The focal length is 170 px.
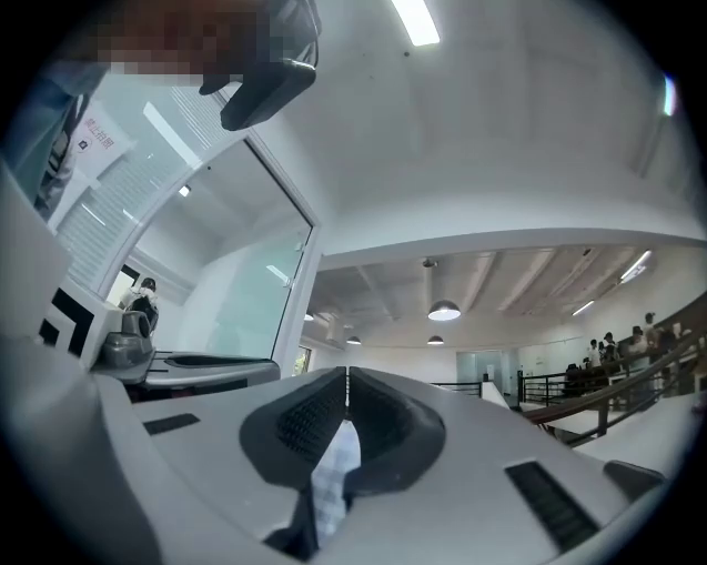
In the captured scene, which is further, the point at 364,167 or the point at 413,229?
the point at 364,167

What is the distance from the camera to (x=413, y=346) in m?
5.560

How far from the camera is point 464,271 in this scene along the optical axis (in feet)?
12.477

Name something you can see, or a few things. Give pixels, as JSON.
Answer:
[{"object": "checked cloth", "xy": [332, 482]}]

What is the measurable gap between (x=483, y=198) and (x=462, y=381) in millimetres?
6123

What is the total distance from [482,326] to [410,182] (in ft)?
19.299

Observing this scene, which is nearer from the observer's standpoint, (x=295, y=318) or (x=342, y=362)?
(x=295, y=318)

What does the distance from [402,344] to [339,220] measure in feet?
17.399

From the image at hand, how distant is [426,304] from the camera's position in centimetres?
504.2

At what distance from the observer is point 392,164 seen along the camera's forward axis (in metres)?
1.930

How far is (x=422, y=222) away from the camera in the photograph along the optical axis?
4.121ft

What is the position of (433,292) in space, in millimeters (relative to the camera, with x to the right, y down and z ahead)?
(2406, 300, 4756)

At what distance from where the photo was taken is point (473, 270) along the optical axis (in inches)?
146.25

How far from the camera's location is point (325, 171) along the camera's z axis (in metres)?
1.602

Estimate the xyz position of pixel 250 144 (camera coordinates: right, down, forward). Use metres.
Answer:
(-0.658, -0.880, 0.789)

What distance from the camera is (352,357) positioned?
239.07 inches

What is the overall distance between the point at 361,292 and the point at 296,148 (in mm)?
4011

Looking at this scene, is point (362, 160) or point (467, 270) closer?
point (362, 160)
